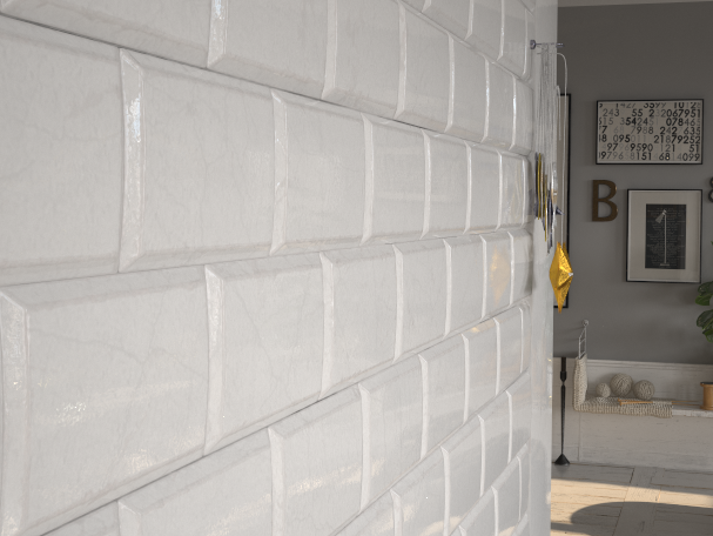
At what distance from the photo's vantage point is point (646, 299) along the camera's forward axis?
19.0ft

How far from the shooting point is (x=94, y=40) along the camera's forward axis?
1.78 feet

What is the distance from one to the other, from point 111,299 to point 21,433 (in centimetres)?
9

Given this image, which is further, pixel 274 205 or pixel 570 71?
pixel 570 71

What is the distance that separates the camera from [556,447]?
6.01 m

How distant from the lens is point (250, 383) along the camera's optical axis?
2.30ft

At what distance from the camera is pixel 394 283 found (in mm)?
994

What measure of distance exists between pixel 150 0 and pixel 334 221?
0.31m

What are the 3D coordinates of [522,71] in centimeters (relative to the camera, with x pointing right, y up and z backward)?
(26, 31, -160)

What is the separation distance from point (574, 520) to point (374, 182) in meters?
4.25

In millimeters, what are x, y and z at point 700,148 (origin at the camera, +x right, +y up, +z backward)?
(1913, 662, -5627)

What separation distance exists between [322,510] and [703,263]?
17.2 ft

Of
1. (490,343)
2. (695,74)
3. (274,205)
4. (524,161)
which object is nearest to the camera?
(274,205)

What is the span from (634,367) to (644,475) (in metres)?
0.60

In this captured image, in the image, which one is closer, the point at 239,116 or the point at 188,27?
the point at 188,27

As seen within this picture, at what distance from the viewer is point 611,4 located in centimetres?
577

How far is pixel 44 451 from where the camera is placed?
50 centimetres

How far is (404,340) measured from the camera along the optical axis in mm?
1034

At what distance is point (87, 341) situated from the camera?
525mm

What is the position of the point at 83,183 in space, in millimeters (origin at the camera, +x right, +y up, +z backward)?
(-132, 41, -517)

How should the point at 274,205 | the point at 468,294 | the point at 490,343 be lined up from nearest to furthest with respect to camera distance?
the point at 274,205 < the point at 468,294 < the point at 490,343

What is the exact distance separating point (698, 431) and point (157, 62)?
5636mm

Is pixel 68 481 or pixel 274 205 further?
pixel 274 205
